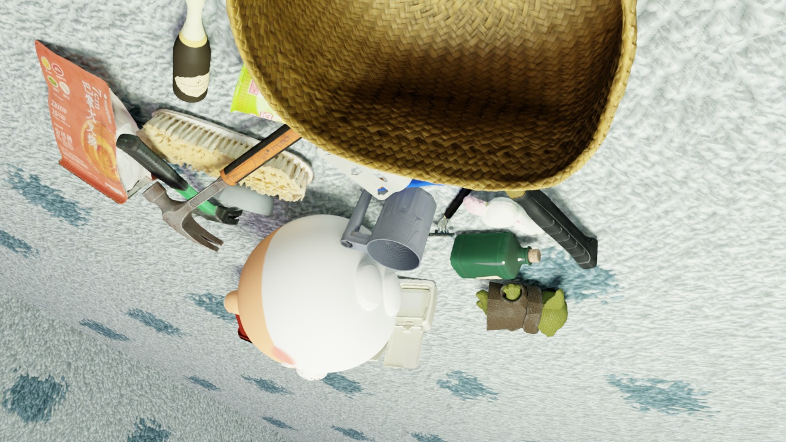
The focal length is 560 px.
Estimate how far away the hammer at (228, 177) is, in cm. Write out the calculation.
Edge pixels: (284, 124), (198, 243)
Actual size across the view ≈ 21.2 cm
Size in pixels = √((284 - 198)² + (243 - 124)²) = 147 px
Depth = focal length · actual size / size in pixels = 560 · 21.2 / 147 = 80.8 cm
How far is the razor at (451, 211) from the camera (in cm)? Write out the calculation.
Edge pixels: (471, 189), (440, 236)
Actual size across the view ≈ 8.3 cm
Size in pixels = √((471 - 440)² + (236 - 189)²) = 56 px
Depth = focal length · actual size / size in pixels = 560 · 8.3 / 56 = 83.0 cm
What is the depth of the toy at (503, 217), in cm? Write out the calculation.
Edge pixels: (463, 201), (543, 232)
Actual size across the view ≈ 12.1 cm
Size in pixels = √((543 - 463)² + (232 - 201)²) = 86 px
Depth = focal length · actual size / size in pixels = 560 · 12.1 / 86 = 78.8 cm
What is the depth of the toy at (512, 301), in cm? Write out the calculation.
Edge pixels: (476, 303), (567, 313)
Actual size across the view ≈ 15.8 cm
Size in pixels = √((567 - 476)² + (313 - 303)²) = 92 px
Depth = focal length · actual size / size in pixels = 560 · 15.8 / 92 = 96.2 cm
